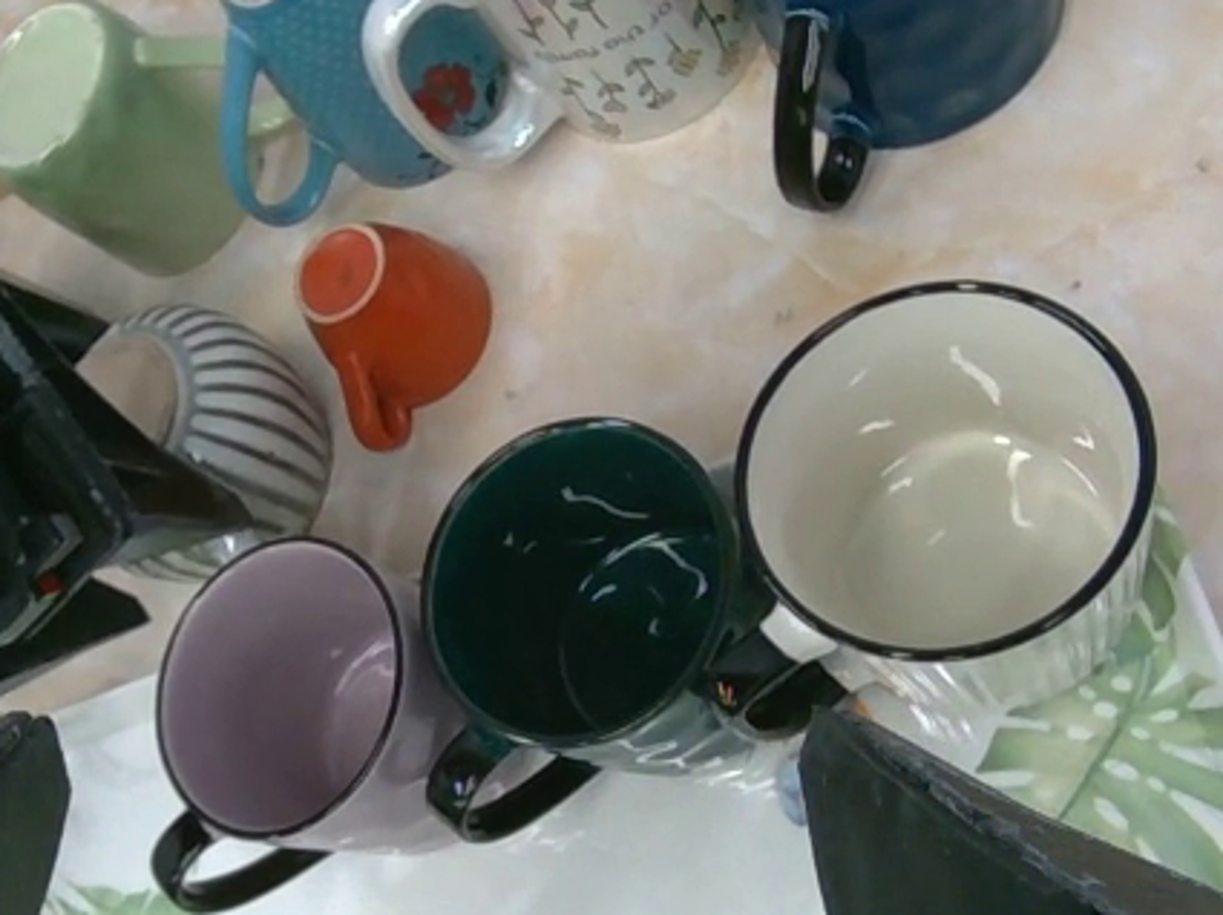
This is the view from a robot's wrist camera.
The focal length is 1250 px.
(1) Which way in the image, up or down, should the robot move the orange cup to put it at the green mug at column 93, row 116?
Solution: up
(2) The green mug is the destination. Which way should the orange cup be pushed: left or right?
Solution: left
(3) Would the orange cup be narrow enough for fingers opened to 30 millimetres? (Y/N)
Solution: N
